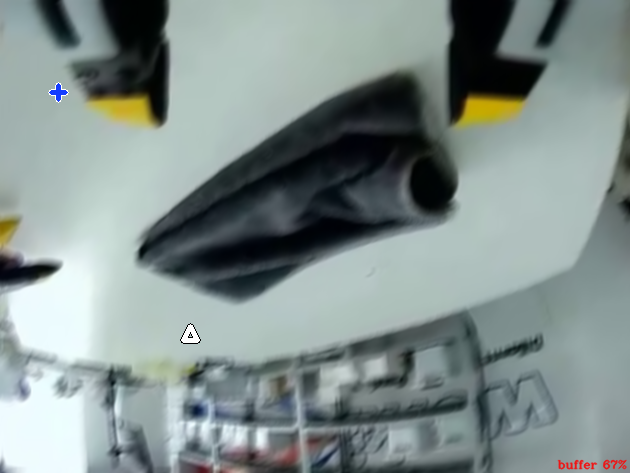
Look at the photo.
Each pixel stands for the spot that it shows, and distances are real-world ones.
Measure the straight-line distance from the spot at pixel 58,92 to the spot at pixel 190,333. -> 811 millimeters
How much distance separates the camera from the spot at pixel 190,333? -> 837 millimeters
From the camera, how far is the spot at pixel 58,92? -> 158 millimeters
